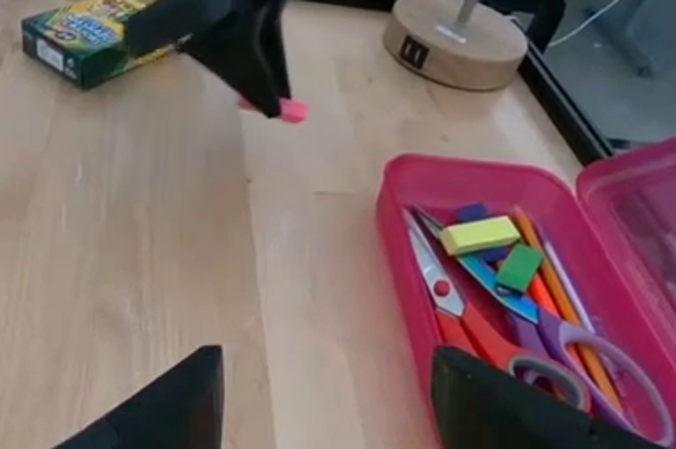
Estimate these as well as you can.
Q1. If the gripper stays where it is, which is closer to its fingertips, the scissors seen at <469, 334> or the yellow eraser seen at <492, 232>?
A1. scissors

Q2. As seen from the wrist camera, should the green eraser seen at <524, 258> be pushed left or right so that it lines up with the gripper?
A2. left

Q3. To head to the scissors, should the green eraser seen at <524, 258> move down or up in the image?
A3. down

